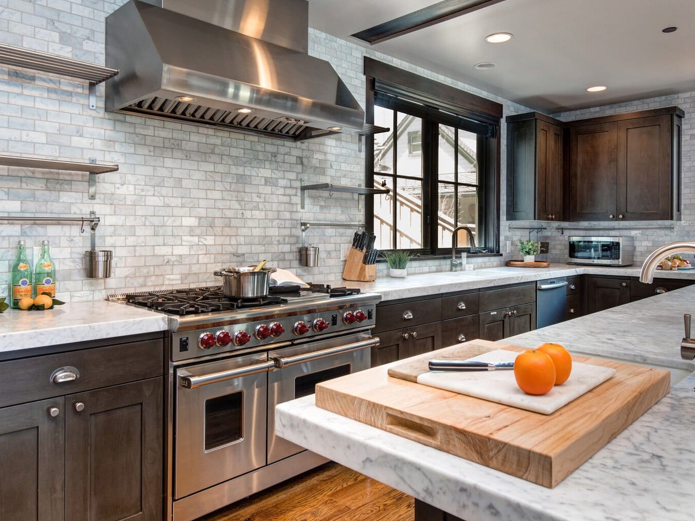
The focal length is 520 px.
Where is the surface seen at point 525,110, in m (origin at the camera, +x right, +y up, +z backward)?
(1.95, 1.65, -5.70)

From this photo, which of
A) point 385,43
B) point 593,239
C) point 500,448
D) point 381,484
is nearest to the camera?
point 500,448

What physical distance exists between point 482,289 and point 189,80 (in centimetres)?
254

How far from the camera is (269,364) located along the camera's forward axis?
7.99ft

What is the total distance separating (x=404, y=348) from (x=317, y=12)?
2152 mm

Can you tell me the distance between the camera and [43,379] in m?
1.80

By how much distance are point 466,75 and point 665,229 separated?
8.70 ft

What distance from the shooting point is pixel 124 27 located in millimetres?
2439

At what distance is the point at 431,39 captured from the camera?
372cm

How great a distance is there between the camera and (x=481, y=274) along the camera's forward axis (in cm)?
439

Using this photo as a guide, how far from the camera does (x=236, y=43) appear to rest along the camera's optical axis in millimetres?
2669

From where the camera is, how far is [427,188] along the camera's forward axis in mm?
4559

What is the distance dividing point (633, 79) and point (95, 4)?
444cm

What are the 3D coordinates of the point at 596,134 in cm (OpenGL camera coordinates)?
(263, 134, -547)

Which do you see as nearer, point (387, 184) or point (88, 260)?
point (88, 260)

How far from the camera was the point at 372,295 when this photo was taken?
2.92m

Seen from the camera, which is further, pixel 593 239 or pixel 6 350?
pixel 593 239

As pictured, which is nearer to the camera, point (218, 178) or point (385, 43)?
point (218, 178)

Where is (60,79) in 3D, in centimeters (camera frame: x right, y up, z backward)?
(-132, 83, -241)

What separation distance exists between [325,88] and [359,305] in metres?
1.24

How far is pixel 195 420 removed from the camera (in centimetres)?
221

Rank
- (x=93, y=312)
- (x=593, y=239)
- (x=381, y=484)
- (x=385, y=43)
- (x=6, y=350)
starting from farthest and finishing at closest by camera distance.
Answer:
(x=593, y=239)
(x=385, y=43)
(x=381, y=484)
(x=93, y=312)
(x=6, y=350)

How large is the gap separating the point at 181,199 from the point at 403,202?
2.10 meters
